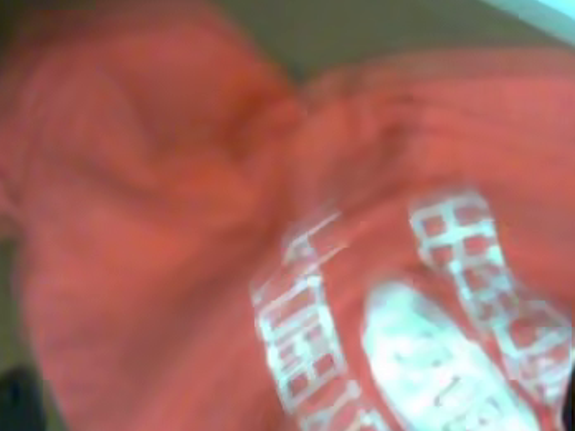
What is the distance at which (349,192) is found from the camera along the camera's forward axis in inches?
12.56

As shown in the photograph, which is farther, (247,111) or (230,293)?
(247,111)

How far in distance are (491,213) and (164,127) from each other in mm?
209

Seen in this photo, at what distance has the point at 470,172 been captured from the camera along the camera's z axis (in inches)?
13.53

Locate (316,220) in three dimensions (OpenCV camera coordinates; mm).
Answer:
(17, 3, 309)

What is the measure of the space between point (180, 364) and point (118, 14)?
206mm

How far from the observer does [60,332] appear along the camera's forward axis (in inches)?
10.57

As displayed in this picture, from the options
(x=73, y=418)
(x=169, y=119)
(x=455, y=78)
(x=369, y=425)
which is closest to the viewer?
(x=73, y=418)

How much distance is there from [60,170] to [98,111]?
40 mm

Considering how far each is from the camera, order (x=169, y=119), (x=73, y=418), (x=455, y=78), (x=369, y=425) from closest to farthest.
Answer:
1. (x=73, y=418)
2. (x=369, y=425)
3. (x=169, y=119)
4. (x=455, y=78)

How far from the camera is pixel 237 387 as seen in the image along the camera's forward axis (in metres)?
0.276

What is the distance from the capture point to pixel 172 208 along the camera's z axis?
0.295 metres

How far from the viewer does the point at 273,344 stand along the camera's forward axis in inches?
11.23

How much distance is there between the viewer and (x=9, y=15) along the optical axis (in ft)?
1.003

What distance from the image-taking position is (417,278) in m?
0.312

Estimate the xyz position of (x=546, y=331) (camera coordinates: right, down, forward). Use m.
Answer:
(0.158, 0.070, 0.321)

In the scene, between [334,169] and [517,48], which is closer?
[334,169]

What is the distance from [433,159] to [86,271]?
0.708ft

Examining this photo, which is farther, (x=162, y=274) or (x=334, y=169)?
(x=334, y=169)

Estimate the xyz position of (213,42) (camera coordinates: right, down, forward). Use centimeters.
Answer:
(-4.5, -10.7, 33.0)

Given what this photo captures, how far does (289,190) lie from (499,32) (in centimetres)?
20.8

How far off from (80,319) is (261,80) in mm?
171

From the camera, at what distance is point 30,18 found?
30.8 cm
